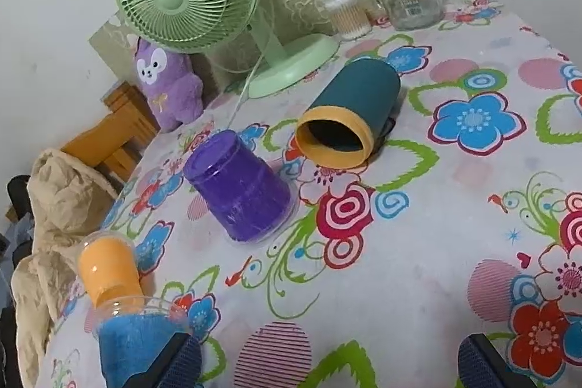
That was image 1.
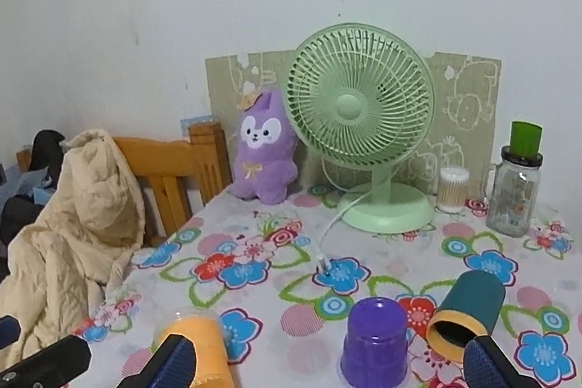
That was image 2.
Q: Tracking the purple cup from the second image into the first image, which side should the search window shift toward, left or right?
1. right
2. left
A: 2. left
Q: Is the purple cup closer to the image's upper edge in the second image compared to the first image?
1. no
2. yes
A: 1. no
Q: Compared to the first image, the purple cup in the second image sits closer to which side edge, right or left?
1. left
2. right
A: 2. right
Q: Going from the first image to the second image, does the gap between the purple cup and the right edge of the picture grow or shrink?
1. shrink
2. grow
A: 1. shrink
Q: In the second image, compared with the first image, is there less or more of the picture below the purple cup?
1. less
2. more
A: 1. less
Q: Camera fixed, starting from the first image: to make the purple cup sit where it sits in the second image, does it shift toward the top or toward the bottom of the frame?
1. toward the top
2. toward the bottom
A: 2. toward the bottom
